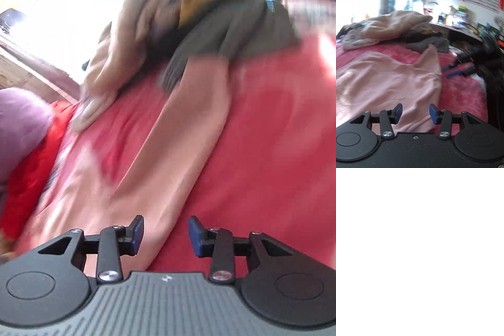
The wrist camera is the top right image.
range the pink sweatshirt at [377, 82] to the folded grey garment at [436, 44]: 400 mm
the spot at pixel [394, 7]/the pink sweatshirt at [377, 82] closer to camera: The pink sweatshirt at [377, 82]
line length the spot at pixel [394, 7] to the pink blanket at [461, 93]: 2241 mm
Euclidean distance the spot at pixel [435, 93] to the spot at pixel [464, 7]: 1679 mm
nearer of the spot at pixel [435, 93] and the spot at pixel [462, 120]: The spot at pixel [462, 120]
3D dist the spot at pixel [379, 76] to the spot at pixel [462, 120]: 251 mm
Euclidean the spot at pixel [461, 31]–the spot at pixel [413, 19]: 834 mm
